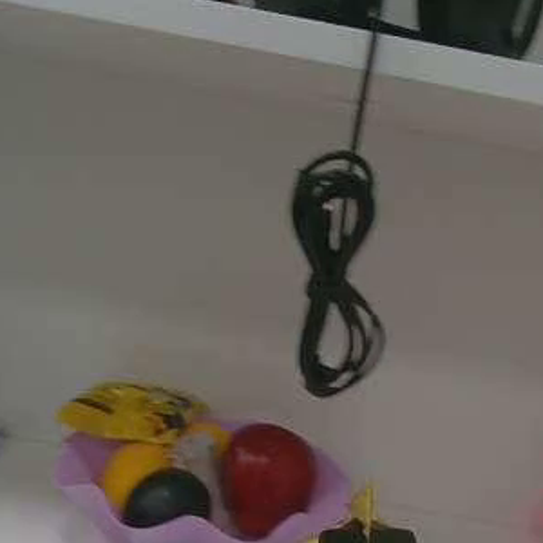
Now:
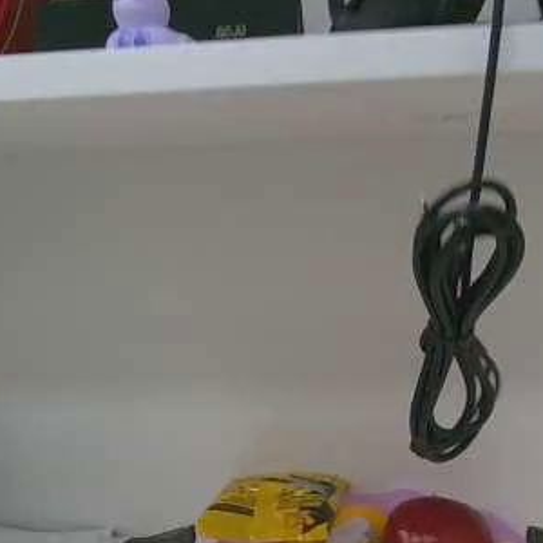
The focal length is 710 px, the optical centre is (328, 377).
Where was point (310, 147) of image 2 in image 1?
[227, 97]
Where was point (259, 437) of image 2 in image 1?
[134, 350]
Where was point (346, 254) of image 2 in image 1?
[242, 201]
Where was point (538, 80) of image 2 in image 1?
[400, 84]
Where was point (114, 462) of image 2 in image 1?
out of view
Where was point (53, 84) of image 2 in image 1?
out of view
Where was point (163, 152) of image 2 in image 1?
[91, 70]
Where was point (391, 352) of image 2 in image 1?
[266, 296]
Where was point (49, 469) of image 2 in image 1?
out of view
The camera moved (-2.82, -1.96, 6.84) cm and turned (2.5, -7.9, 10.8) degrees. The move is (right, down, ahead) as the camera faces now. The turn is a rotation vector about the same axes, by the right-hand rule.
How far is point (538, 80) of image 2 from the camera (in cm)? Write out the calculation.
In image 1: (400, 84)
Lens distortion: small
Without the rotation = (400, 84) rotated by (-2.5, 7.9, -10.8) degrees = (444, 97)
Parallax in x = 444 - 538 = -94 px
Pixels from centre = 444 - 328 = 116 px
Depth = (focal length × move right - pixels from centre × move ahead) / parallax = (710 × (-2.82) - 116 × 6.84) / (-94) = (-2002.2 - 793.44) / (-94) = -2795.64 / (-94) = 29.7 cm
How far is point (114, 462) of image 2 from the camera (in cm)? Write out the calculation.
In image 1: out of view, so can't triangulate
Depth ≈ 59.6 cm
